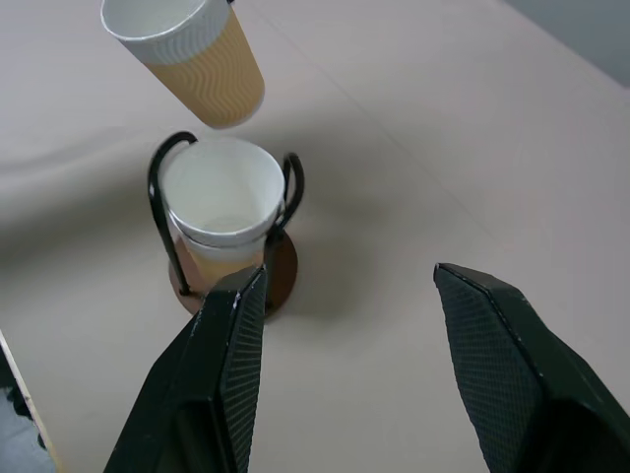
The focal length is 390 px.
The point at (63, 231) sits 32.9 cm from the camera.
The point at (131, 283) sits 31.1 cm from the camera.
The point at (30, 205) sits 33.8 cm from the camera.
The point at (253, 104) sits 26.8 cm from the camera.
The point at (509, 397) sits 6.7 cm from the camera.
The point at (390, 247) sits 35.9 cm from the camera.
